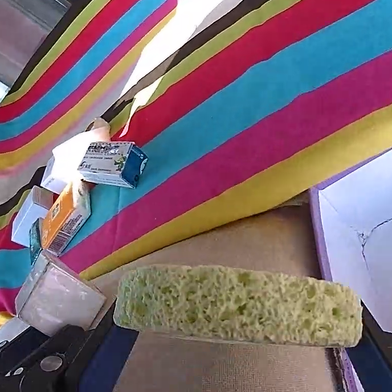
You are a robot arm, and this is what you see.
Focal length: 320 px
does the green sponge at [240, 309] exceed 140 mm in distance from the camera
No
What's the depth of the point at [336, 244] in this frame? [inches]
Approx. 7.4 in
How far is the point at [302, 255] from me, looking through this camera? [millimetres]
Approx. 180 mm
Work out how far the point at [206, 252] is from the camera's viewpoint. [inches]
Approx. 7.6 in
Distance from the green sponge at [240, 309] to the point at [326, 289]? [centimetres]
Approx. 2.5 cm
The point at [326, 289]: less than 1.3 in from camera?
No
